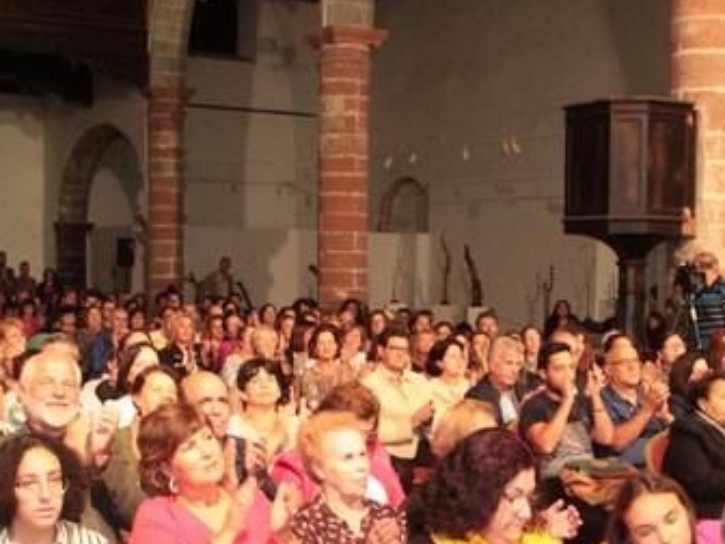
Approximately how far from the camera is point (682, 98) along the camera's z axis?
8877mm

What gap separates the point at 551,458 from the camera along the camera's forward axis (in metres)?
5.71

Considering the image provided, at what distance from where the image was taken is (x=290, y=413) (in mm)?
5797

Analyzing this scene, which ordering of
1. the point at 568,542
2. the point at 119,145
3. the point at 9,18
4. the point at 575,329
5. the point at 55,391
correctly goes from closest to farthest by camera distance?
1. the point at 55,391
2. the point at 568,542
3. the point at 575,329
4. the point at 9,18
5. the point at 119,145

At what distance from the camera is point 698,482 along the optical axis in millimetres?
4926

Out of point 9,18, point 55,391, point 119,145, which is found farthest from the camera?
point 119,145

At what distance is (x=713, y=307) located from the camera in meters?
8.30

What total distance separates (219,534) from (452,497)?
2.24 ft

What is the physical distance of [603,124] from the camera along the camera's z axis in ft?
28.8

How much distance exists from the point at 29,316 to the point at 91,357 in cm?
230

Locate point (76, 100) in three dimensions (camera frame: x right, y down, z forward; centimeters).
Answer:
(-453, -271, 2074)

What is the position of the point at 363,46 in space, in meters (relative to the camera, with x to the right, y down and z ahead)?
(0.02, -2.30, 13.14)

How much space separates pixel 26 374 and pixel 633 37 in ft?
43.0

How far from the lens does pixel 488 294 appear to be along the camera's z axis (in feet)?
60.7

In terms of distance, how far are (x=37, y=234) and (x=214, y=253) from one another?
3697mm

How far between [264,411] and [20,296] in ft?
37.1

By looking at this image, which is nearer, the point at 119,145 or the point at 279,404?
the point at 279,404

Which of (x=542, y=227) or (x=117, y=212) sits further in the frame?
(x=117, y=212)

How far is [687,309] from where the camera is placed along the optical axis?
8.46m

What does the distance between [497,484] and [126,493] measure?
1.81 metres

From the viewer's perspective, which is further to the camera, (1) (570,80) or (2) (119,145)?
(2) (119,145)

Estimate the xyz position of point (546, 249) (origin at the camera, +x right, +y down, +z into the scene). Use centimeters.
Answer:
(255, -31, 1745)

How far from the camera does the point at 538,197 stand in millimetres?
17763
